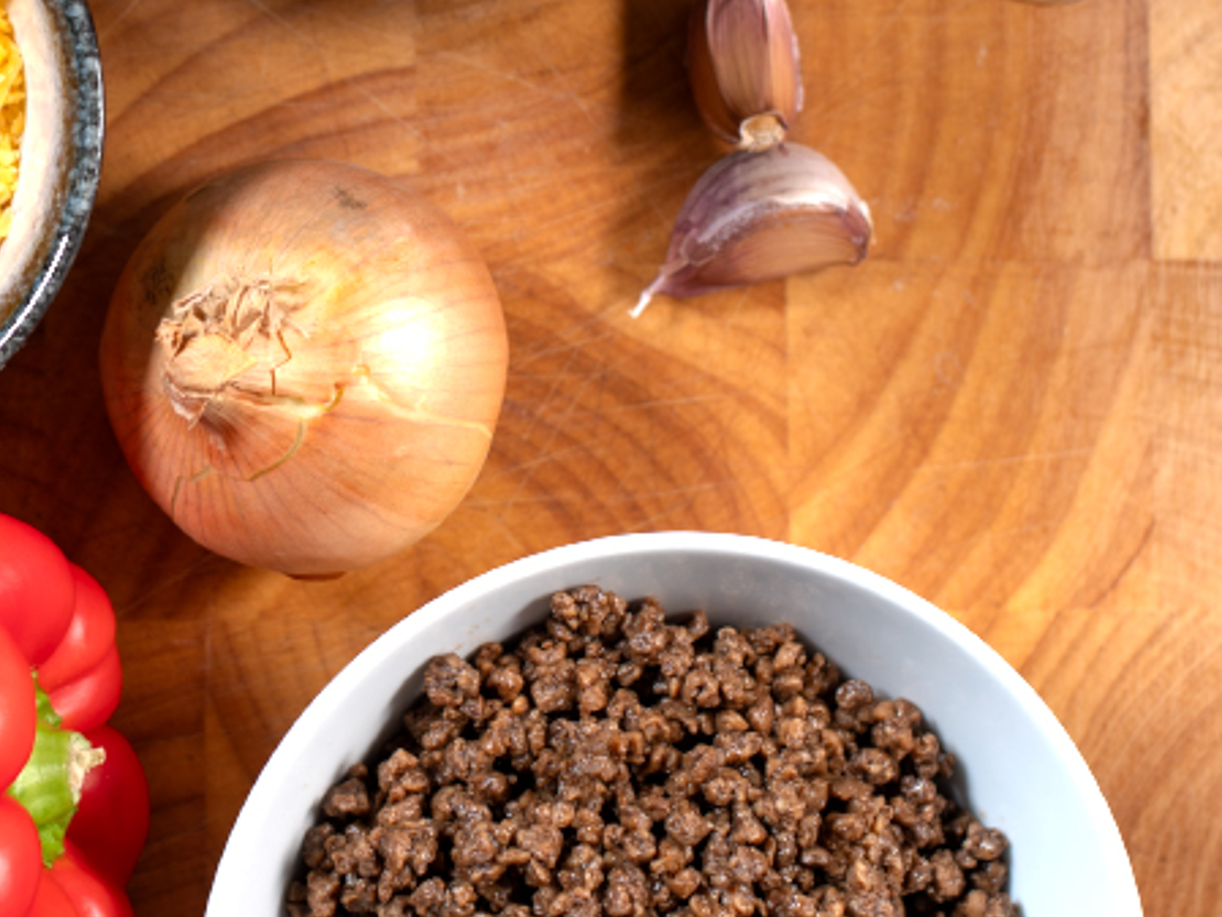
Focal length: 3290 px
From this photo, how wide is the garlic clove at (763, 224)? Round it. around 2 cm
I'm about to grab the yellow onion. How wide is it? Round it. around 7 cm
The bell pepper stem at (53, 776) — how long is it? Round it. around 3 cm
